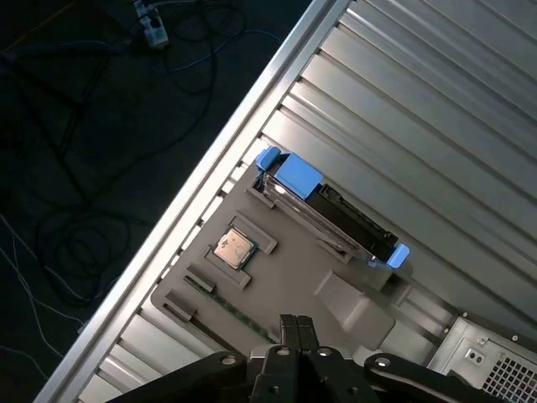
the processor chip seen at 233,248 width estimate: 4 cm
